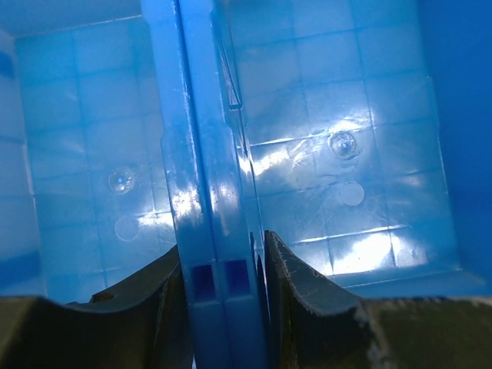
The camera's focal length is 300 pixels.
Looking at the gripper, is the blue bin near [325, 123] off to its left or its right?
Right.
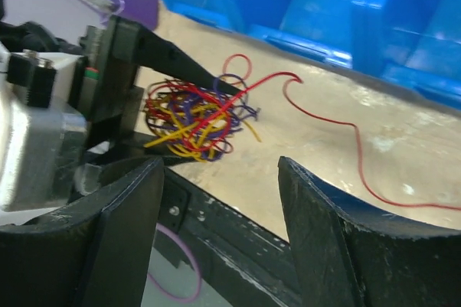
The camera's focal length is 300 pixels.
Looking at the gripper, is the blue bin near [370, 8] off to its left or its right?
Right.
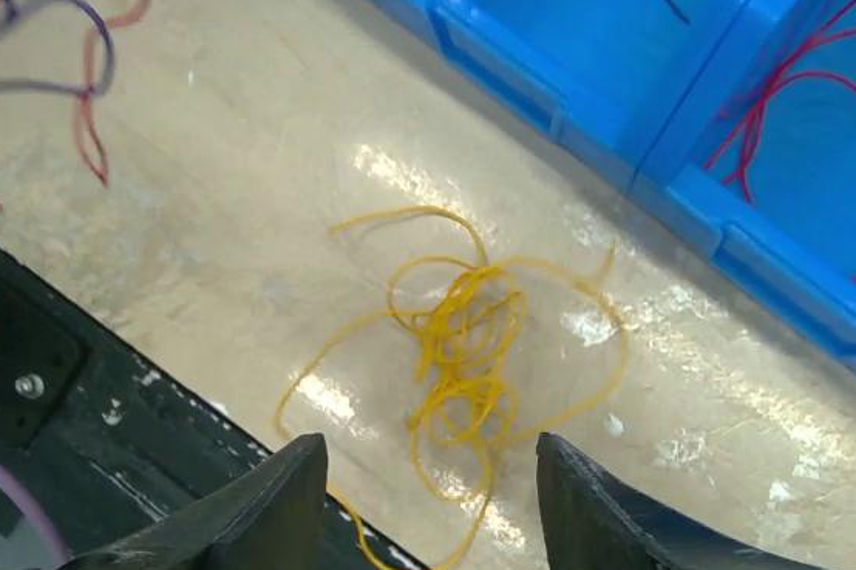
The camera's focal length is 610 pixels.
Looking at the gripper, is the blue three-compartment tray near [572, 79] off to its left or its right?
Right.
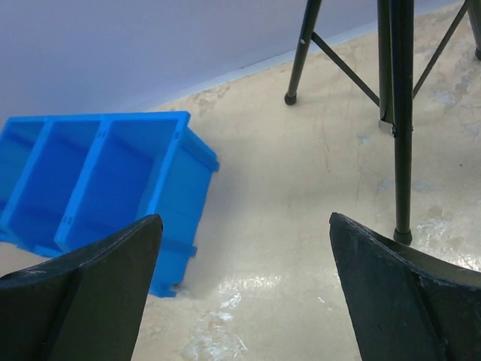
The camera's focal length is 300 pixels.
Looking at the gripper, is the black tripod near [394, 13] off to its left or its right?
Right.
